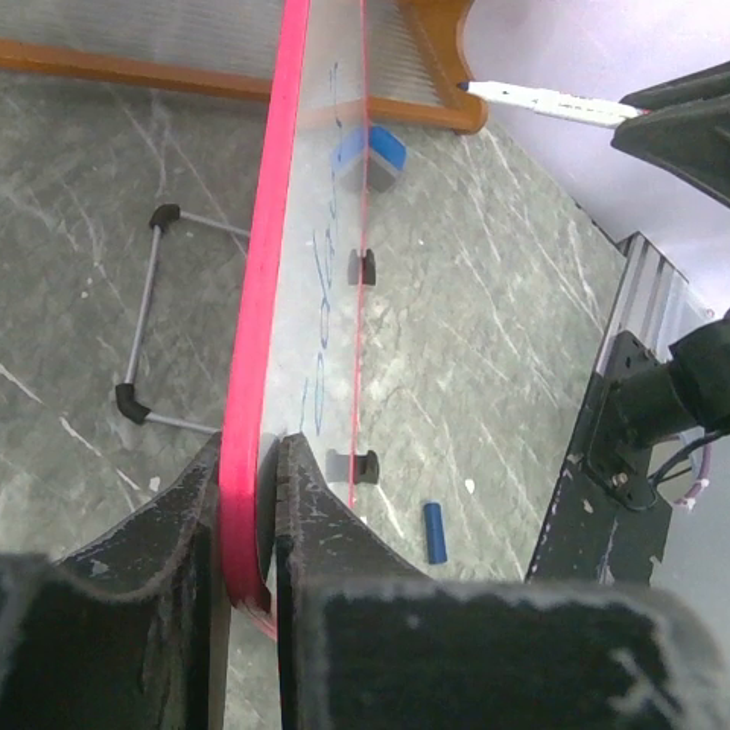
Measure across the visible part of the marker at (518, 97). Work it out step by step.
Actual size ≈ 7.3 cm
Endpoints: (458, 87), (630, 118)
Size in pixels = √((630 − 458)² + (118 − 87)²) = 175 px
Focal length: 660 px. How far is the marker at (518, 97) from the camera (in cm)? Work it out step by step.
Distance from the camera = focal length × actual size ÷ size in pixels = 660 × 7.3 ÷ 175 = 27.5 cm
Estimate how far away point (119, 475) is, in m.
0.358
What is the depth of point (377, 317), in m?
0.508
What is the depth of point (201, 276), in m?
0.439
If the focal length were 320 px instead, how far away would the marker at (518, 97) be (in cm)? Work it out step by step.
Distance from the camera = focal length × actual size ÷ size in pixels = 320 × 7.3 ÷ 175 = 13.3 cm
